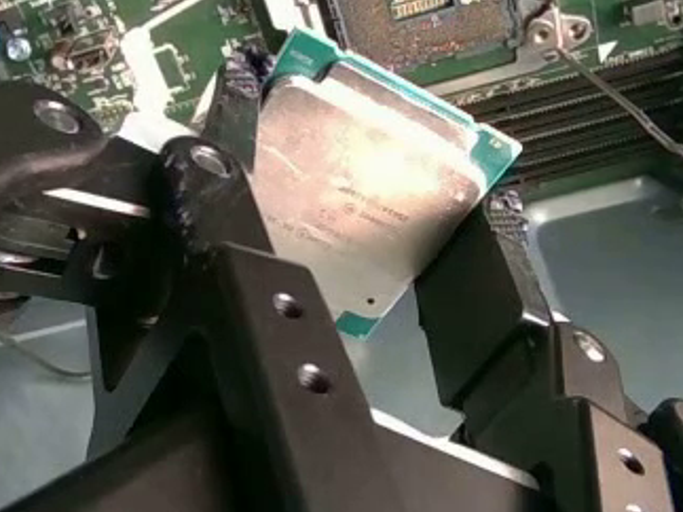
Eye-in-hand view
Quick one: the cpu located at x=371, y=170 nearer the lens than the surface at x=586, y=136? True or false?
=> true
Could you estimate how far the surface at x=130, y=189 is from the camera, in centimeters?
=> 11.4 cm
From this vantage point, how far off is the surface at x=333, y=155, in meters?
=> 0.141 m
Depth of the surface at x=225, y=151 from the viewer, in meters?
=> 0.121 m
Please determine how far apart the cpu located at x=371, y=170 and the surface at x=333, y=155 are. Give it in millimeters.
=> 7 mm
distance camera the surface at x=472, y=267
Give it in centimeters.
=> 14.3 cm
